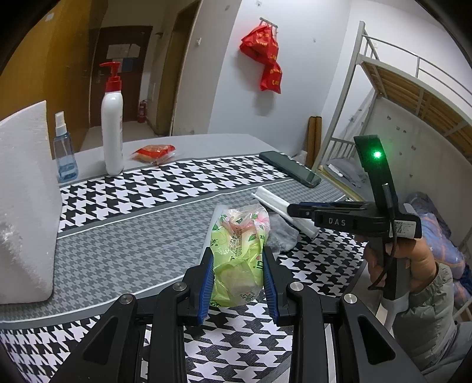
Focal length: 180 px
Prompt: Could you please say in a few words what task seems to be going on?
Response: Handling items on a table

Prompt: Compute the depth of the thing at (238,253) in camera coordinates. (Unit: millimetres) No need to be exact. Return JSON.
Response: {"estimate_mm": 110}

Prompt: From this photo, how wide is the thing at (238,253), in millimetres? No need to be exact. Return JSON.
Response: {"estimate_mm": 31}

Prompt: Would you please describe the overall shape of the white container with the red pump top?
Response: It is a tall, upright cylinder with a narrower pump on top.

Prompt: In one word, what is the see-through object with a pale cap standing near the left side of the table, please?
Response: Bottle

